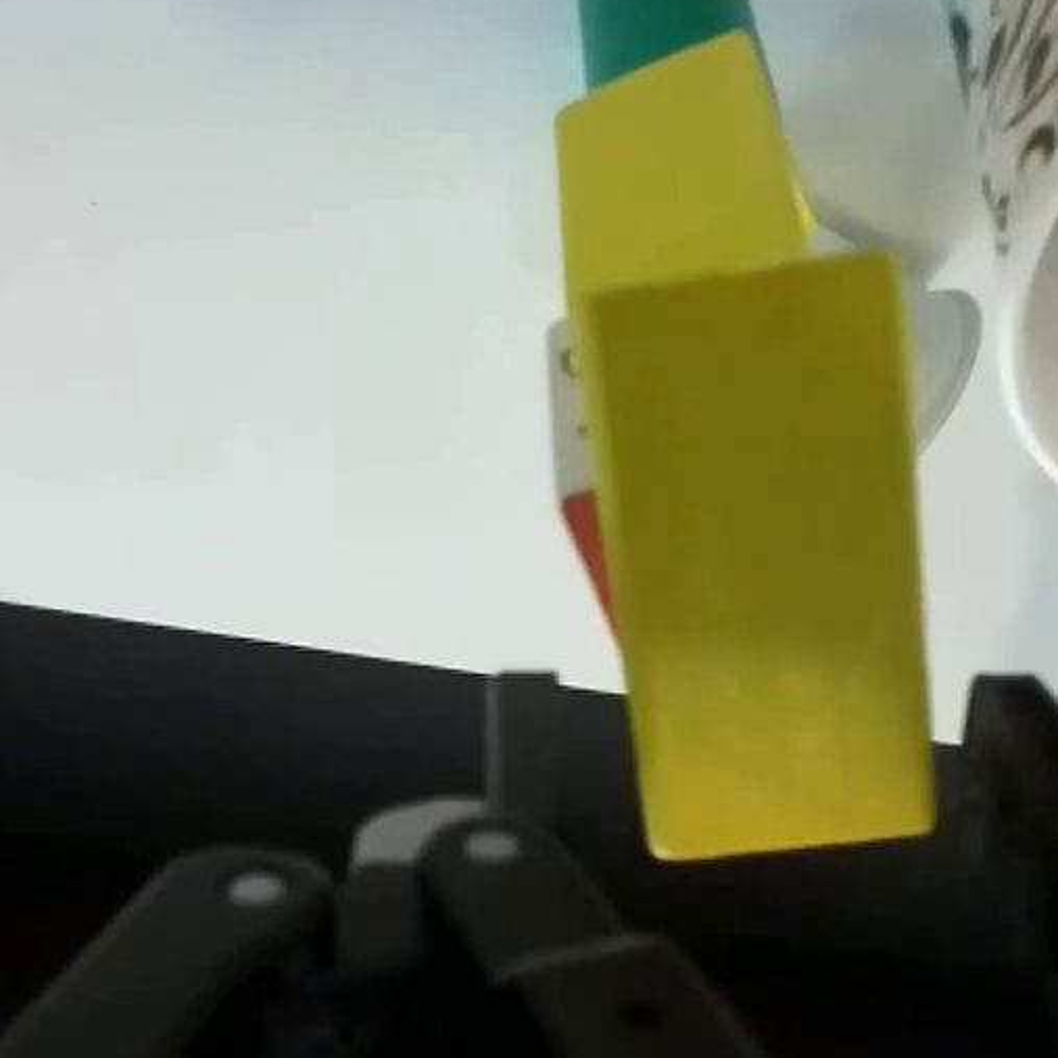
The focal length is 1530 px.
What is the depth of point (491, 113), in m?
0.285
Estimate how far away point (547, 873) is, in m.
0.124
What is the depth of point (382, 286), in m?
0.314
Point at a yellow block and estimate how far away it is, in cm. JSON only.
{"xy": [771, 558], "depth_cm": 14.5}
